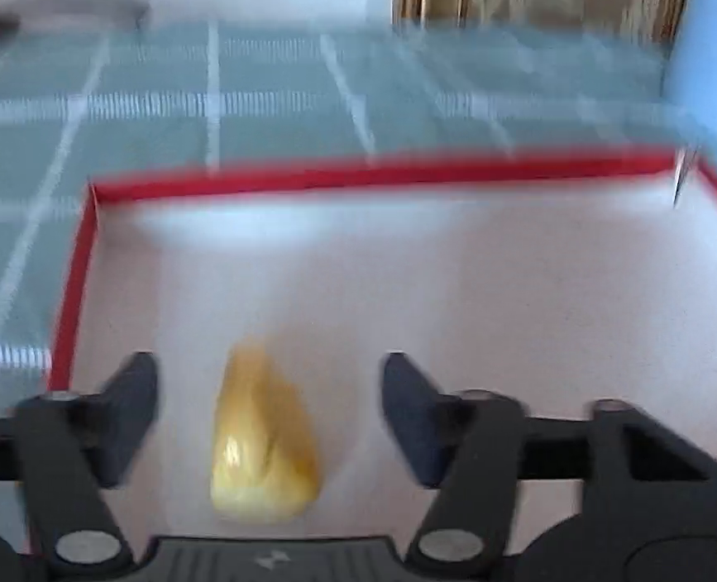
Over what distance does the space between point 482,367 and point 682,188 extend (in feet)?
0.628

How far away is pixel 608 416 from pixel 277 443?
0.307 feet

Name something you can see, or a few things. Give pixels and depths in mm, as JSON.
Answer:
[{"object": "red tray", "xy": [361, 174], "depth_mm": 274}]

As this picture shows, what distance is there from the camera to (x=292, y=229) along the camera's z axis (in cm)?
27.6

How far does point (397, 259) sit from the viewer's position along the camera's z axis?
0.272 m

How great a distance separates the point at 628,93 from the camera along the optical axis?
474mm

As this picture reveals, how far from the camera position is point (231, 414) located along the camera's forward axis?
0.538 feet

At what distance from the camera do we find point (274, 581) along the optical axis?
59 millimetres

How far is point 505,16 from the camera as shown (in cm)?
63.7

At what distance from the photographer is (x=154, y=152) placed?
13.06 inches

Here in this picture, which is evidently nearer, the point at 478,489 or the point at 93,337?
the point at 478,489

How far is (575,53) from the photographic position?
0.531m

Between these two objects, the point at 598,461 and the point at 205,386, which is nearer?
the point at 598,461

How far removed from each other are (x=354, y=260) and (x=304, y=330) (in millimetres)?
47

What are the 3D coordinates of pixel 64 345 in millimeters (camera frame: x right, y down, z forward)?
(-93, 19, 181)

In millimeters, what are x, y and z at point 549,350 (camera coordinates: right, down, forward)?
(77, 25, 241)

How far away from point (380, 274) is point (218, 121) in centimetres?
16.7

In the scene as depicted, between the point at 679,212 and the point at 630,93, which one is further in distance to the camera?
the point at 630,93
